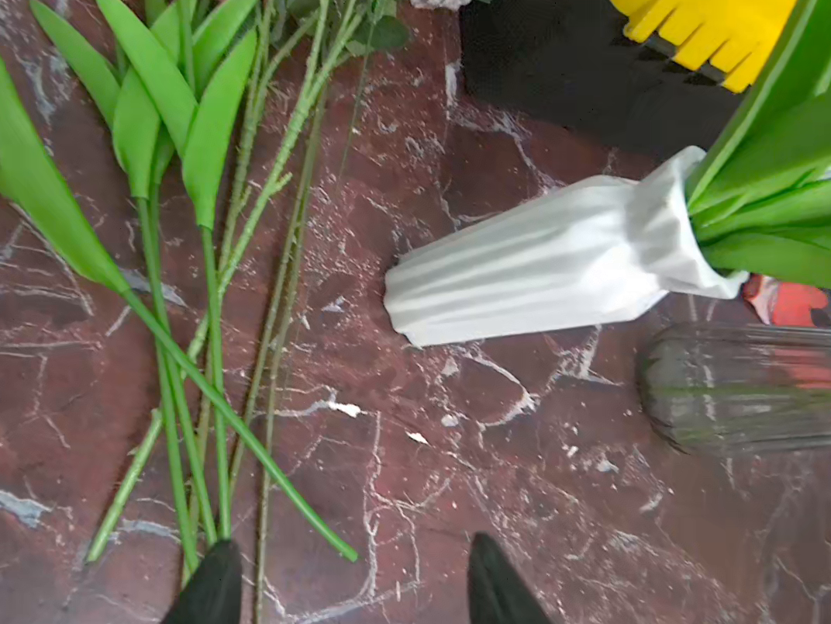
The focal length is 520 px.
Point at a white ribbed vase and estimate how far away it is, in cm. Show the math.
Location: (578, 258)
Edges: (537, 198), (577, 326)
Apparent size = sqrt((577 - 537)^2 + (326 - 198)^2) = 134 px
Actual size ≈ 5.7 cm
Distance = focal length * actual size / apparent size = 520 * 5.7 / 134 = 22.1 cm
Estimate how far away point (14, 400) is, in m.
0.228
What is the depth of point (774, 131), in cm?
16.1
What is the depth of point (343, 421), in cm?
30.4
